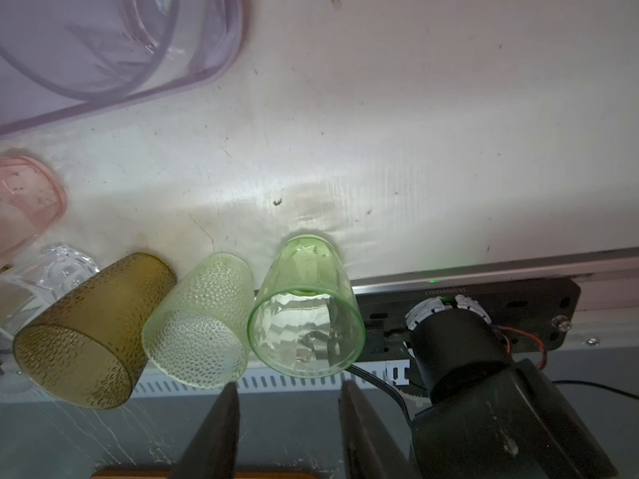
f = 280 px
farther from lens, the point at (256, 329) or the point at (408, 210)	the point at (408, 210)
the point at (26, 201) camera distance	17 centimeters
more distant: the point at (428, 45) or the point at (205, 254)	the point at (205, 254)
depth of the point at (564, 394)	31 centimeters
the point at (129, 424) depth estimate	34 centimeters
the point at (256, 329) ↔ the point at (564, 394) distance	32 centimeters
